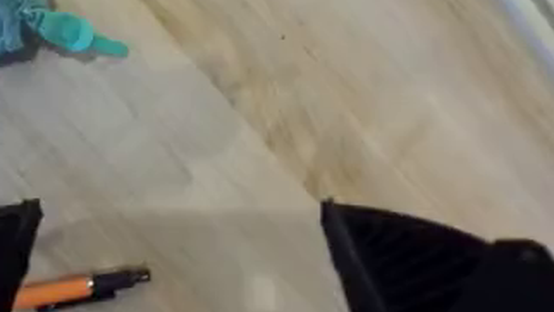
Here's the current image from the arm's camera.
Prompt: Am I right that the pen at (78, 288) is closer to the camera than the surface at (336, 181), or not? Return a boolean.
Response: true

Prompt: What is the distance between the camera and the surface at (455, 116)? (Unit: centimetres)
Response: Maybe 40.8 cm.

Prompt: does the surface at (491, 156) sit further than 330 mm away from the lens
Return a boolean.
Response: true

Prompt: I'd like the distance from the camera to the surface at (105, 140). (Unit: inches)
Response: About 13.6 in.

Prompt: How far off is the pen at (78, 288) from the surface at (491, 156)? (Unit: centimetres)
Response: ~26.1 cm

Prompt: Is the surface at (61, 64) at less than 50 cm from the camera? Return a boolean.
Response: true

